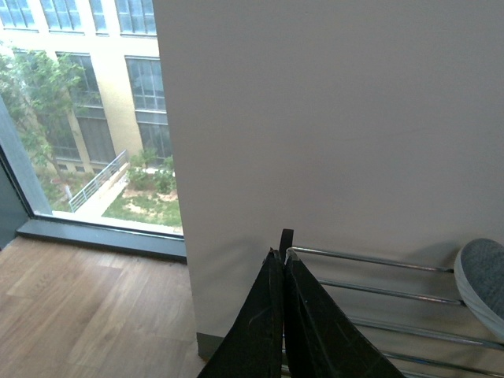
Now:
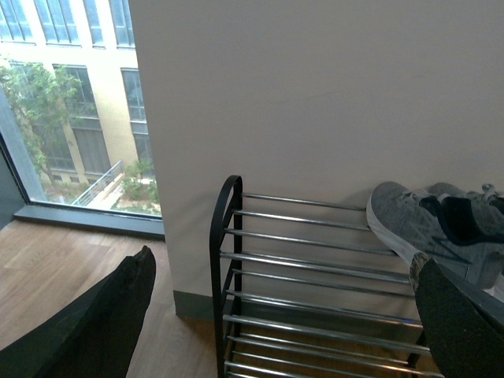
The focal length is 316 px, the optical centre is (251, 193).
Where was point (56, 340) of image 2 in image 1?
on the gripper
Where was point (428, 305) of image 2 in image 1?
on the gripper
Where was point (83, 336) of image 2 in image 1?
on the gripper
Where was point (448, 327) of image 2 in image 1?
on the gripper
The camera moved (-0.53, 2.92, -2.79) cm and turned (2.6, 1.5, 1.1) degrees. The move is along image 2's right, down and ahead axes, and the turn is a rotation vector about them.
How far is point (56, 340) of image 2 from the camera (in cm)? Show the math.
Match in image 1: it moves with the camera, so can't triangulate
Depth ≈ 6.1 cm
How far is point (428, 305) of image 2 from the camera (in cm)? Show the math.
Match in image 1: it moves with the camera, so can't triangulate
Depth ≈ 8.9 cm
